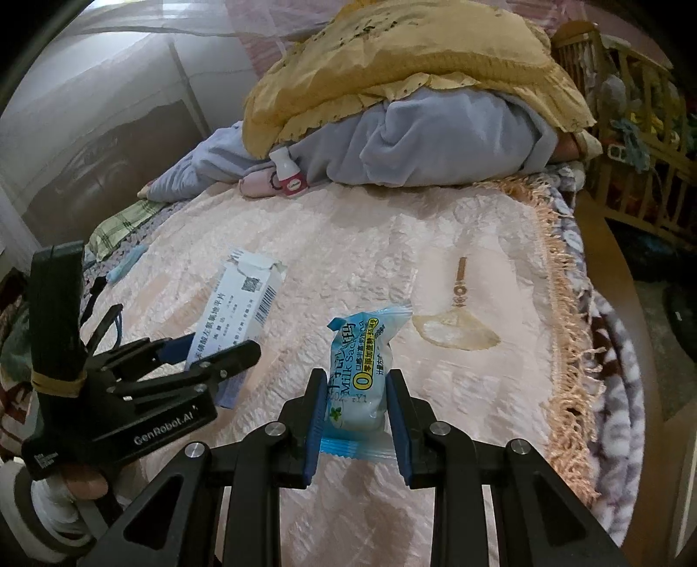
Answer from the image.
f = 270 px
<question>What distance separates the spot at <321, 292> from the camera? Report lengths in mm.</question>
<answer>284 mm.</answer>
<question>Please identify which of the spot at <297, 390> and the spot at <140, 185> is nearest the camera.</question>
<answer>The spot at <297, 390>.</answer>
<question>the spot at <308, 347> further from lens than the spot at <334, 261></question>
<answer>No.</answer>
